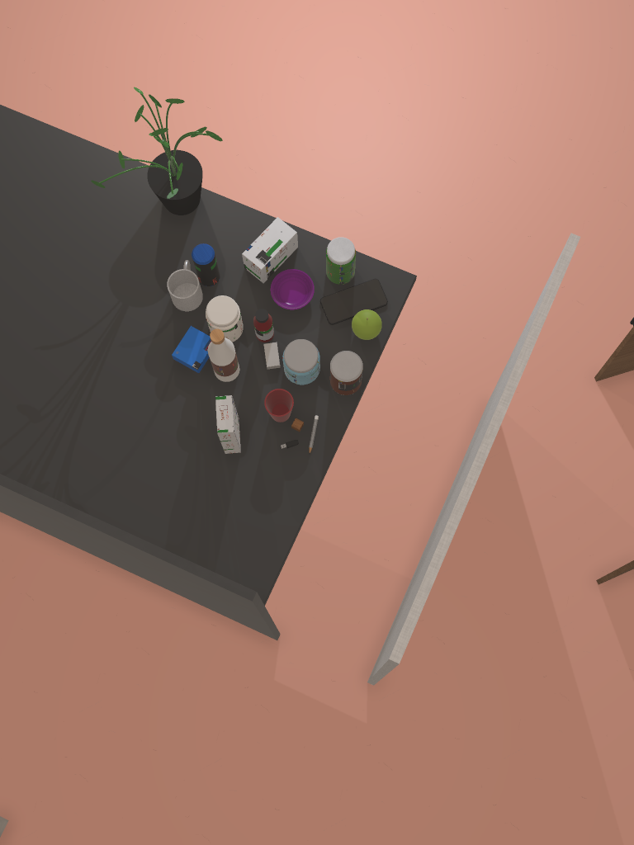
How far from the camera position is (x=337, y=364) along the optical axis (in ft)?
7.848

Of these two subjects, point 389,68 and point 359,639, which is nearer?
point 359,639

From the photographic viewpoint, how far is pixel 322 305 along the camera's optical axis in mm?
2540

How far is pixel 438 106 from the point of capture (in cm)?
346.0

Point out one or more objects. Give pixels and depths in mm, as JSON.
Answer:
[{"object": "mug", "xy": [185, 289], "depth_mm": 2560}, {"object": "jar", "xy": [301, 361], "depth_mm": 2409}]

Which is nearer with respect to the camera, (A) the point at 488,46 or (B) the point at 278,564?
(B) the point at 278,564

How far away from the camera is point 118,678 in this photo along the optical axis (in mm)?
2981

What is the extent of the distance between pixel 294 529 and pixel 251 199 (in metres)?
1.369

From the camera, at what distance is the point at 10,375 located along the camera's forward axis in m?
2.510

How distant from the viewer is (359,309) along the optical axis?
253.6 centimetres

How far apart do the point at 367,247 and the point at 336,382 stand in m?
1.026

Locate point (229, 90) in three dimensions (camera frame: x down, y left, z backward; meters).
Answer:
(-1.086, 0.287, -3.485)

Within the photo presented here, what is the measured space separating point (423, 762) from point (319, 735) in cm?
29.0

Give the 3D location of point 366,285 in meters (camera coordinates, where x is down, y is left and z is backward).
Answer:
(-0.327, -0.118, -2.552)

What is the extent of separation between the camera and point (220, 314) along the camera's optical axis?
2.421m

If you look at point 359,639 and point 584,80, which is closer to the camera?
point 359,639

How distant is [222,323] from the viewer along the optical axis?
241.6cm

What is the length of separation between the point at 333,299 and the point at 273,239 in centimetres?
20.0
